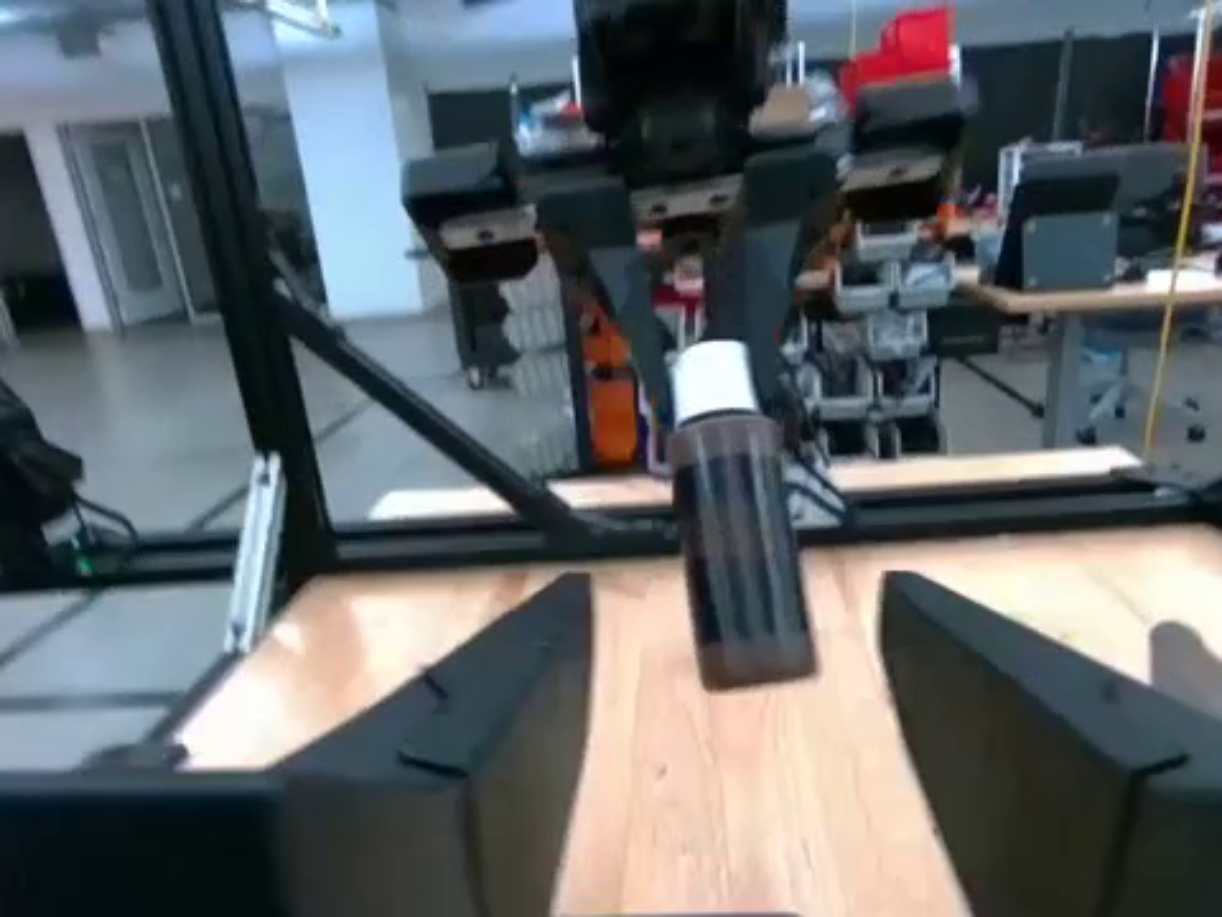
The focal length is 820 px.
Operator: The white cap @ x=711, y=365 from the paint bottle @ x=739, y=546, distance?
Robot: Looks like 55 millimetres.
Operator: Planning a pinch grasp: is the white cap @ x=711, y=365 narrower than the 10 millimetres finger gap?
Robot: No.
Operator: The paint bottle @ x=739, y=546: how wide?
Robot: Somewhere near 31 millimetres.
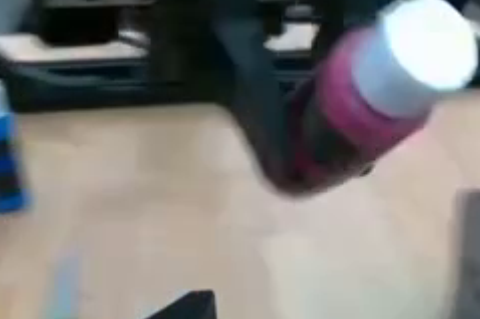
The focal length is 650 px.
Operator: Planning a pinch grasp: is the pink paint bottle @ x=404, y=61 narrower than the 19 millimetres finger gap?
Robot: No.
